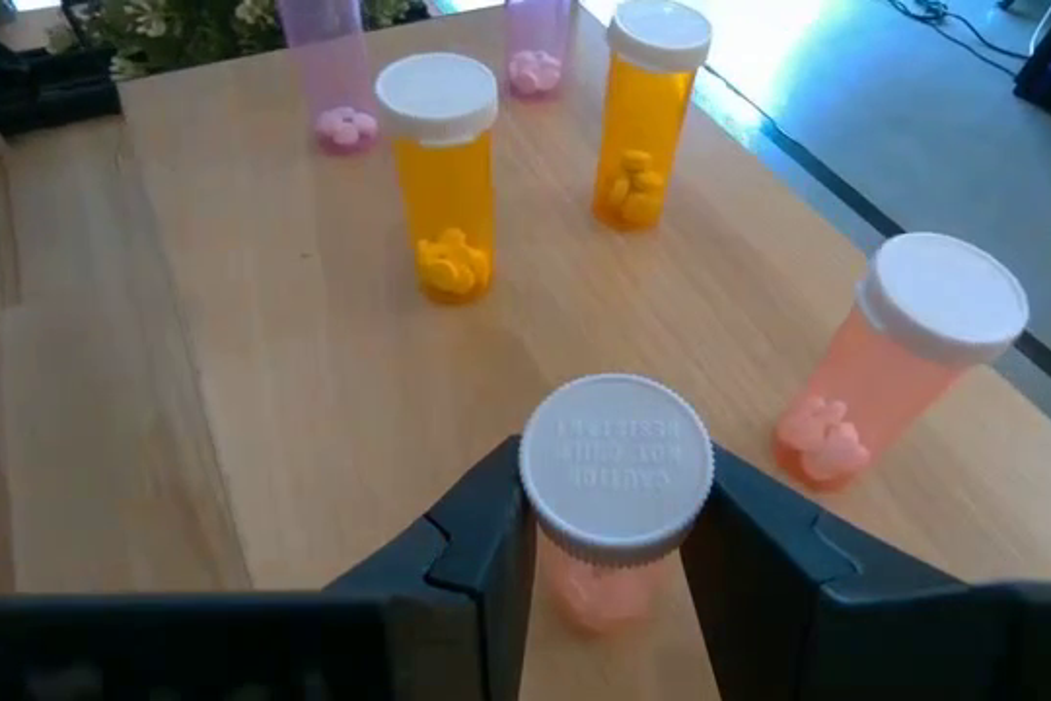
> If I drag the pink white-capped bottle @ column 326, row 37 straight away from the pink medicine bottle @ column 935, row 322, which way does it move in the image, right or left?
Left
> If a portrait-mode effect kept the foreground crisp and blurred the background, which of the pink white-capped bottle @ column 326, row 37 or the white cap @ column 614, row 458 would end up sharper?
The white cap
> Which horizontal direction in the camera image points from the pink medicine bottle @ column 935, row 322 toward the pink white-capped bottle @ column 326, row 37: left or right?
Left
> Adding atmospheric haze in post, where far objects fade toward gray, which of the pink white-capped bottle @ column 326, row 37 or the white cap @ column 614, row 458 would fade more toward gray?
The pink white-capped bottle
